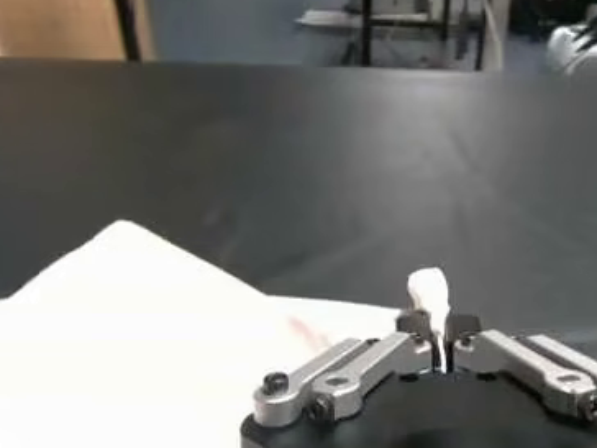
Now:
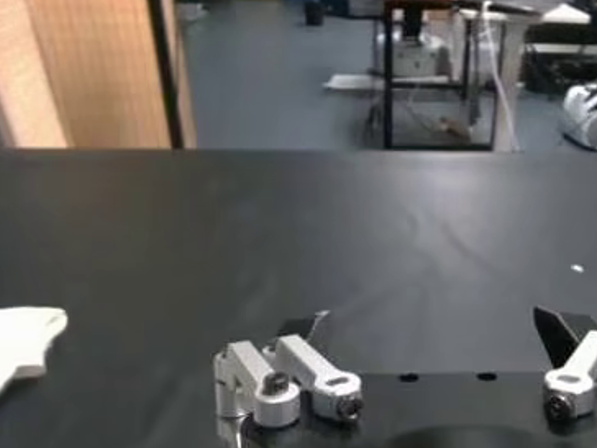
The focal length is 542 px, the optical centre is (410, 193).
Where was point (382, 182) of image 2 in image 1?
[379, 101]
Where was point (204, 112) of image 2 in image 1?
[167, 46]
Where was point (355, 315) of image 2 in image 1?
[356, 258]
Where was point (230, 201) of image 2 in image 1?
[191, 118]
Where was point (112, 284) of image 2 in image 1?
[32, 217]
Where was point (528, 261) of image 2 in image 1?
[566, 194]
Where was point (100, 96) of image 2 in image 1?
[48, 20]
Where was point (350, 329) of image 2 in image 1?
[351, 275]
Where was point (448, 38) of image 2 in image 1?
out of view
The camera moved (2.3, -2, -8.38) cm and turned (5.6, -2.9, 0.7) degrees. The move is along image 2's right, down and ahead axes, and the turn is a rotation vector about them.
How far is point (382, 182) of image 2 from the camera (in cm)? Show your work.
In image 1: (379, 101)
Lens distortion: small
Without the rotation = (379, 101) rotated by (-5.6, 2.9, -0.7) degrees = (406, 155)
Disparity in y = 155 - 182 = -27 px
Pixels from centre = 155 - 193 = -38 px
Depth = (focal length × move down - pixels from centre × move ahead) / disparity = (542 × (-2) - (-38) × (-8.38)) / (-27) = (-1084 - 318.44) / (-27) = -1402.44 / (-27) = 51.9 cm
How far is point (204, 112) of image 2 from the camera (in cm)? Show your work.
In image 1: (167, 46)
Lens distortion: small
Without the rotation = (167, 46) rotated by (-5.6, 2.9, -0.7) degrees = (202, 107)
Disparity in y = 107 - 112 = -5 px, too small to triangulate
Depth by eye ≈ 305.9 cm
